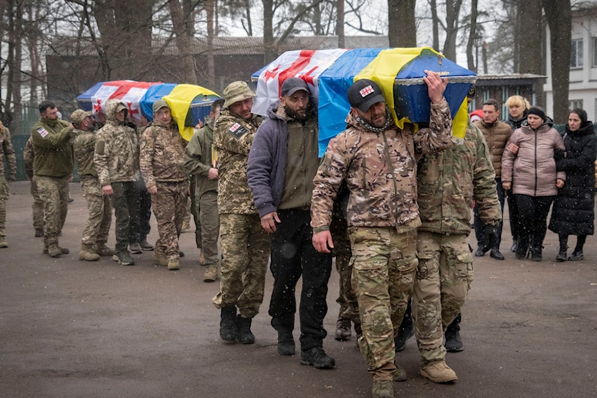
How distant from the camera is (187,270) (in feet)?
32.1

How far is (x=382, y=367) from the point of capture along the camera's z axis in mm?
4977

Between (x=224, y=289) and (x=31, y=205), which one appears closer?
(x=224, y=289)

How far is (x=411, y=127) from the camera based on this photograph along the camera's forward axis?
5293mm

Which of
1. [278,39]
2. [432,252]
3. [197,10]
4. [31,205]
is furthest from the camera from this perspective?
[278,39]

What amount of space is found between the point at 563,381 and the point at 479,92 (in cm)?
1469

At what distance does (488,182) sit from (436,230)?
745 mm

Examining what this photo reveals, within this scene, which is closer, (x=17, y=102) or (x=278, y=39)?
(x=17, y=102)

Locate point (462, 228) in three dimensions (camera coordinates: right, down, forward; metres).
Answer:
(1.12, 0.20, 5.46)

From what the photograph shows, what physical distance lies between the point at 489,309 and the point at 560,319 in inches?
26.5

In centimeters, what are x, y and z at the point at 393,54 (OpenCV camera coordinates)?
(65, -99, 545)

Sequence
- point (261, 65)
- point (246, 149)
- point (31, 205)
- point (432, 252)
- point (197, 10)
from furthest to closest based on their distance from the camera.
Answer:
point (261, 65) > point (197, 10) > point (31, 205) > point (246, 149) > point (432, 252)

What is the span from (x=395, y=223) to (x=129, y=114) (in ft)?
21.8

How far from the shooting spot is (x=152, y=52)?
73.6 ft

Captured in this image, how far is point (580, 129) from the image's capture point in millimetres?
9789

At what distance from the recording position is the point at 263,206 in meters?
5.60

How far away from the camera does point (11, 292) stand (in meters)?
8.56

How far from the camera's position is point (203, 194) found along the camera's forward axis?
9.04 m

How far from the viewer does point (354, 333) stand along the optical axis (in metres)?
6.65

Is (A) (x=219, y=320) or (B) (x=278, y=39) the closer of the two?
(A) (x=219, y=320)

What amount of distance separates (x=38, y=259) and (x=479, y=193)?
692cm

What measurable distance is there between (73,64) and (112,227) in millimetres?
10223

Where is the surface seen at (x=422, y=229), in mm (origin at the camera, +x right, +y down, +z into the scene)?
(844, 206, 5414)
